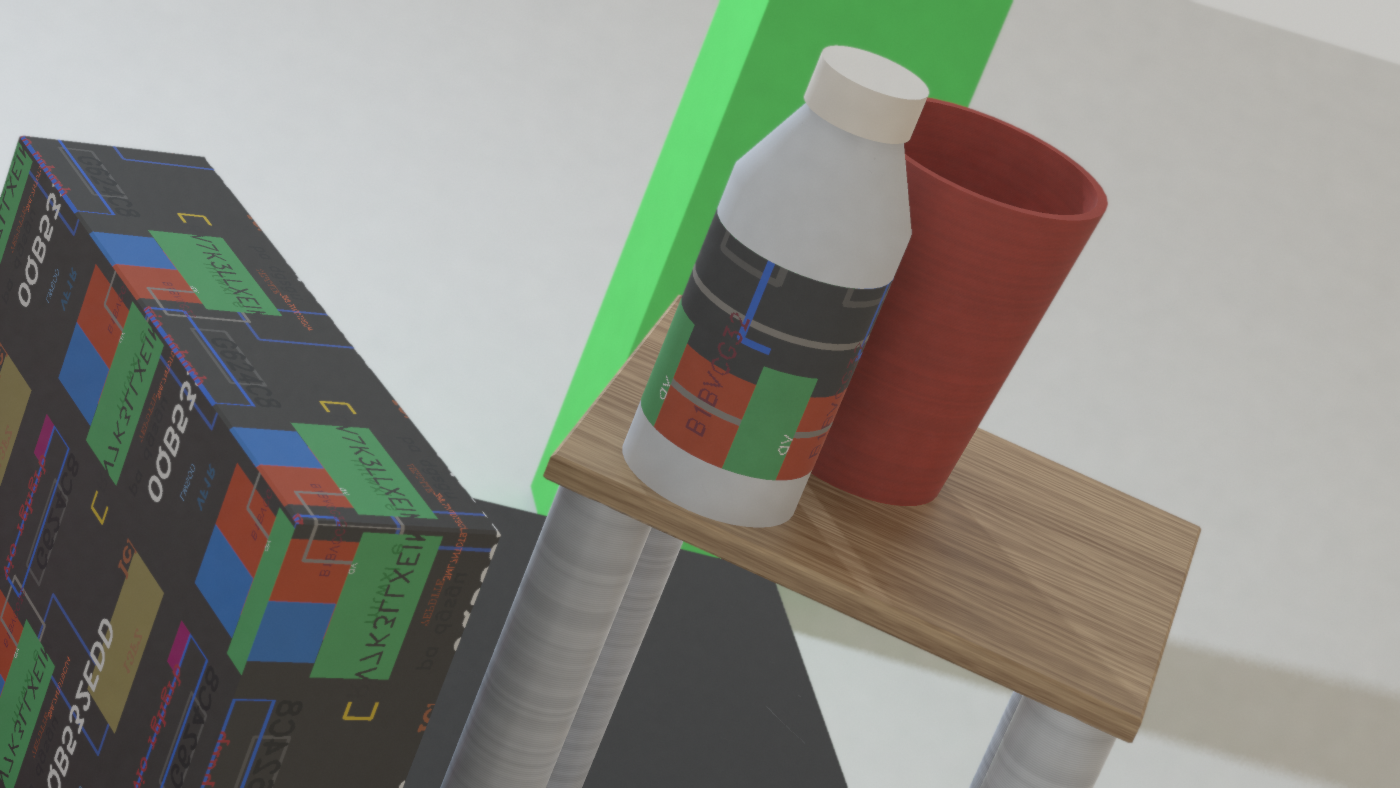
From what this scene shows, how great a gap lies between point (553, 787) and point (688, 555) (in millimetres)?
446

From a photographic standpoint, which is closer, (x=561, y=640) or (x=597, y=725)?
(x=561, y=640)

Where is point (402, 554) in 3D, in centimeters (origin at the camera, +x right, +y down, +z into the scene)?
(-7.1, 3.8, 90.4)

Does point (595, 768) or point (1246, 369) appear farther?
point (1246, 369)

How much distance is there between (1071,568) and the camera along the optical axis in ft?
3.497

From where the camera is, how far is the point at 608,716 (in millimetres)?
1175

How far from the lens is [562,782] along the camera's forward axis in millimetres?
1178

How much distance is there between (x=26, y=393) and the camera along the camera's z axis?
1.008 m

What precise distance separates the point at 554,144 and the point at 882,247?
353.8 centimetres

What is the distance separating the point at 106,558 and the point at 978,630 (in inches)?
9.11

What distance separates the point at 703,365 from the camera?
3.272 ft

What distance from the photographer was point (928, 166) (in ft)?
3.526

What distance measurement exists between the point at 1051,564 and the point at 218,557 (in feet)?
0.862

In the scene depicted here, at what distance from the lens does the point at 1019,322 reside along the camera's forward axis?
1.036 metres

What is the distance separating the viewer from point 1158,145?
536.1 centimetres

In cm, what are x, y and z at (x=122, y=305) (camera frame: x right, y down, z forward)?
(-14.8, -2.3, 96.5)

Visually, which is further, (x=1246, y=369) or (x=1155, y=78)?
(x=1155, y=78)
